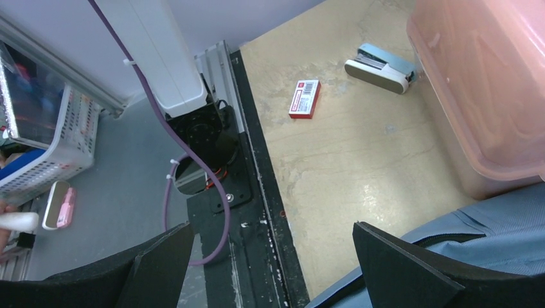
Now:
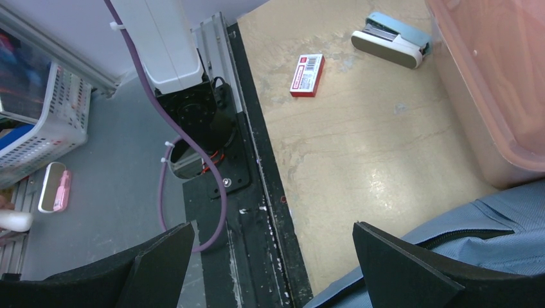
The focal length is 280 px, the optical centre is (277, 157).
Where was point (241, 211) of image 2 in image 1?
[243, 225]
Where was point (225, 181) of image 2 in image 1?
[228, 196]
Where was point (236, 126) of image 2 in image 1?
[238, 145]
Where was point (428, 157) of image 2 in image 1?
[416, 173]
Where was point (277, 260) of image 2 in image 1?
[277, 271]
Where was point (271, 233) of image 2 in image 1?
[271, 245]
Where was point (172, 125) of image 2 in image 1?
[180, 143]
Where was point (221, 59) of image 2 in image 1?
[224, 83]
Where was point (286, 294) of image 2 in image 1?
[285, 304]
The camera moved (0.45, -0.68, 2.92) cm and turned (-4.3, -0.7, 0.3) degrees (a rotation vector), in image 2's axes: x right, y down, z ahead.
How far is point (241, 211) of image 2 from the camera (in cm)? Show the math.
In image 1: (243, 225)
Lens distortion: small
Without the rotation = (243, 225) rotated by (4.3, 0.7, -0.3) degrees = (247, 203)
Shift in y = 203 - 211 = -8 px, too small to triangulate
Depth by eye: about 38.8 cm
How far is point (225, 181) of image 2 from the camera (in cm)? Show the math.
In image 1: (228, 196)
Lens distortion: small
Without the rotation = (228, 196) rotated by (4.3, 0.7, -0.3) degrees = (232, 175)
Shift in x = 232 - 225 = 7 px, too small to triangulate
Depth by eye: about 40.8 cm
